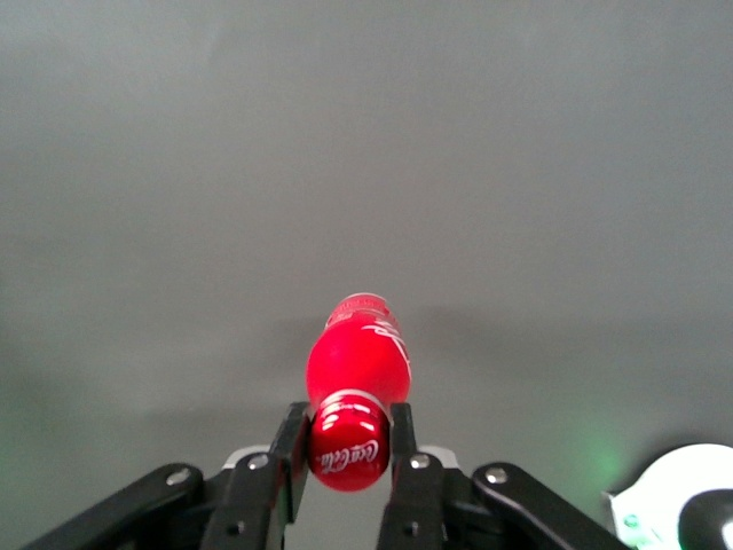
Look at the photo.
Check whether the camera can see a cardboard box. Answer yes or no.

No.

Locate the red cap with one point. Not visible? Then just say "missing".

<347, 454>

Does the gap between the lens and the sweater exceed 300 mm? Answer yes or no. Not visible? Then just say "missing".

missing

